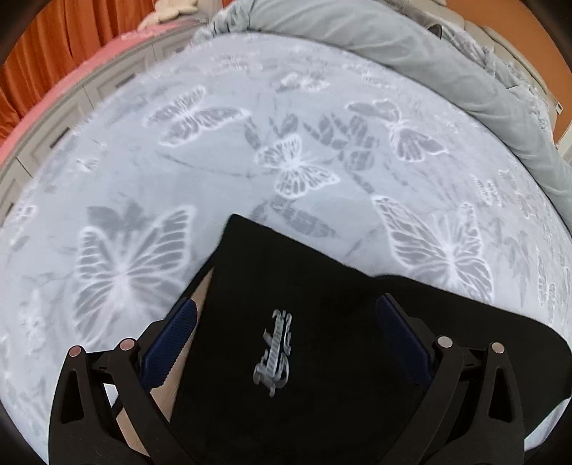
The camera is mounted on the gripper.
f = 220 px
Seen from the camera, of point (319, 108) and point (218, 321) the further one is point (319, 108).
The z-distance from the camera to the silver script logo at pixel (275, 352) is 12 cm.
The distance of the silver script logo at pixel (275, 352) from the butterfly-print bedspread at pixel (286, 143) is about 18 cm.
Going straight from point (193, 125) to point (218, 321) covers 21 cm.
Of the pair the butterfly-print bedspread at pixel (286, 143) and point (300, 210), the one farther out is the butterfly-print bedspread at pixel (286, 143).
